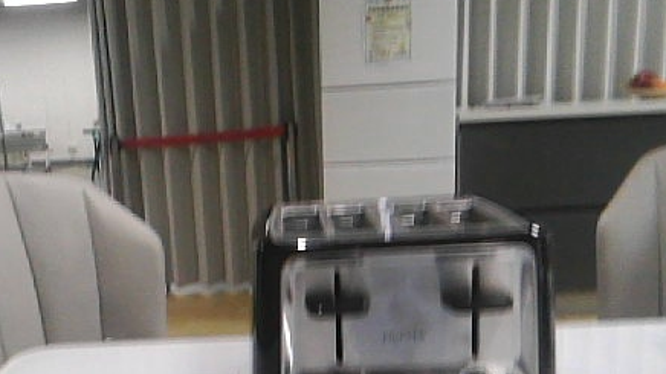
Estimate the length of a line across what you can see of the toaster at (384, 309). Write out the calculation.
Real size ~ 25.0 cm
Opposite edges: (254, 309), (552, 309)
Size in pixels = 552 - 254 = 298 px
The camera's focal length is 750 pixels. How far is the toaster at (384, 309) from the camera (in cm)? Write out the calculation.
Depth = focal length * real size / size in pixels = 750 * 25.0 / 298 = 62.9 cm
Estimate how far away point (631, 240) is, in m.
1.626
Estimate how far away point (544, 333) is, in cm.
63.2
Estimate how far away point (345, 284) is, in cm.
63.0
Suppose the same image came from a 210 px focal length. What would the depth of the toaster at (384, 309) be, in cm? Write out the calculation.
Depth = focal length * real size / size in pixels = 210 * 25.0 / 298 = 17.6 cm
